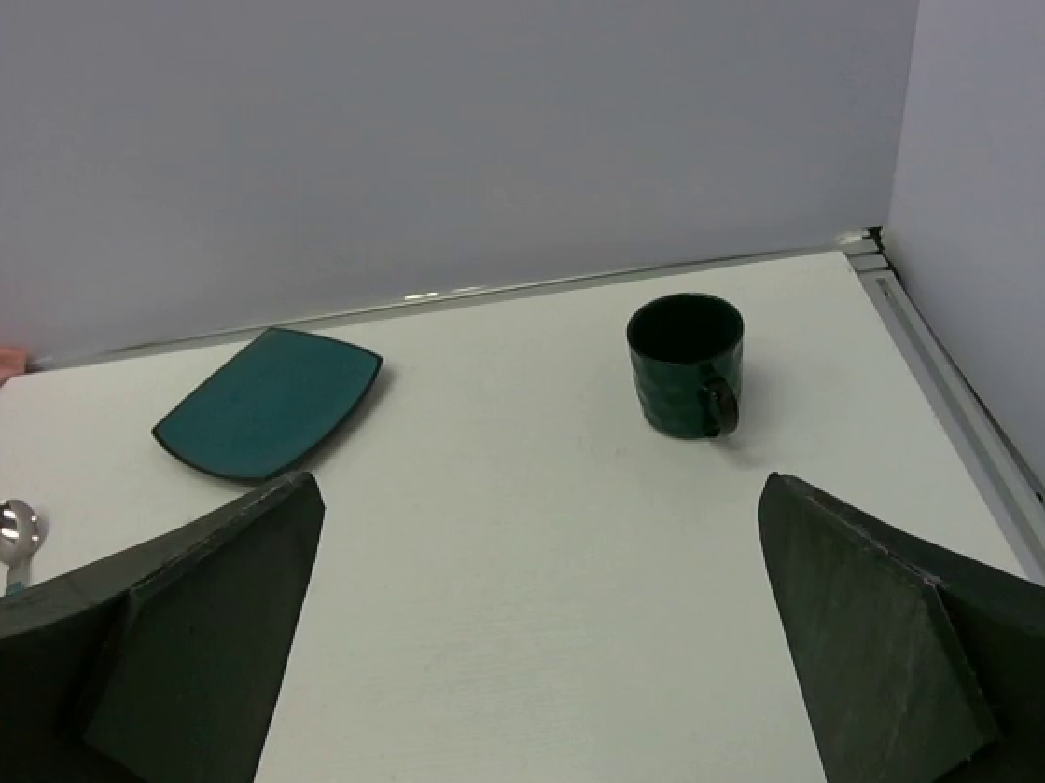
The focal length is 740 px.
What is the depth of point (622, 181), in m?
0.737
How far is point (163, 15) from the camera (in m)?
0.626
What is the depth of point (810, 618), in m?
0.119
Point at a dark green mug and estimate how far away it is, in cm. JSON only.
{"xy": [687, 366], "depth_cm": 53.1}
